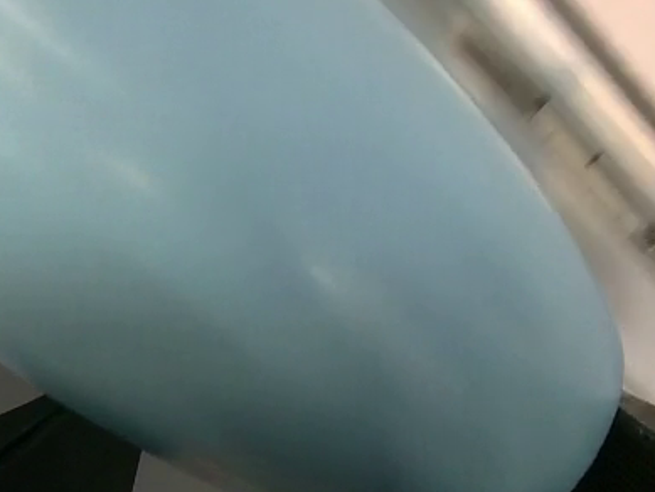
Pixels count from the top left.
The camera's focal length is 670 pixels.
The distance from the camera to pixel (403, 442) comes out to 8.8 centimetres.
The picture puts pixel (384, 256) at a depth of 8.1 centimetres.
From the viewpoint of this photo, pixel (303, 90) is 7.8 centimetres away.
Pixel (436, 427) lies at a distance from pixel (319, 150) of about 4.0 centimetres.
The straight-line distance between pixel (303, 90) and pixel (130, 334) is 3.6 centimetres.
